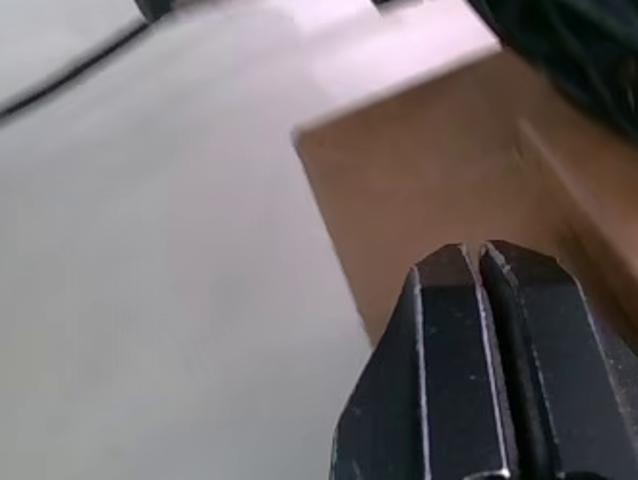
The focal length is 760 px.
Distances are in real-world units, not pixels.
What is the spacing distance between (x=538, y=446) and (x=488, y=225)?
0.057 m

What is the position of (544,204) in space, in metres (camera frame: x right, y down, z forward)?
(0.034, -0.005, 0.111)

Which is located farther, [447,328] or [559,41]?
[559,41]

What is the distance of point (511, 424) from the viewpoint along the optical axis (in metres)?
0.063

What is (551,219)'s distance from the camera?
11.0 centimetres

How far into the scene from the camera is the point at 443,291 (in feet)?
0.270

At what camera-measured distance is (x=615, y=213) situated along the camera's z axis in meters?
0.102

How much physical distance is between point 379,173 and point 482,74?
0.024 m

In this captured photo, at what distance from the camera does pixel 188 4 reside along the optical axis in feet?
0.422

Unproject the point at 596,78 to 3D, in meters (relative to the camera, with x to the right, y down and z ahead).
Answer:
(0.038, -0.022, 0.101)

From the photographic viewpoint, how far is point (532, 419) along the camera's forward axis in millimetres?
64

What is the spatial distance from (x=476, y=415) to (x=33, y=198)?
0.210 metres

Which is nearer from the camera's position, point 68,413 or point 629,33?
point 629,33

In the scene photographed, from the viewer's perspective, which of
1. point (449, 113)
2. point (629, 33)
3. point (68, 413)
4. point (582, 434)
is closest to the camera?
point (582, 434)

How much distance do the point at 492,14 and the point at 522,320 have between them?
5.8 cm

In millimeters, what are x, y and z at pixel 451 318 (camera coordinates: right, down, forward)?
(13, 8, 75)

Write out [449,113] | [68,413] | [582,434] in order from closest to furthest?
[582,434] → [449,113] → [68,413]

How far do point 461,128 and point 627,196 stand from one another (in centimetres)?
3.1

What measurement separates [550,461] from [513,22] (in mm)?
73

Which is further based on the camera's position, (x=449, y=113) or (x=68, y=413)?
(x=68, y=413)

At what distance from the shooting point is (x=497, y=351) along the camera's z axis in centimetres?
7.4

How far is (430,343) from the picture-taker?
0.070 meters

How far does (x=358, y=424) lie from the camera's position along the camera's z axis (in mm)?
67
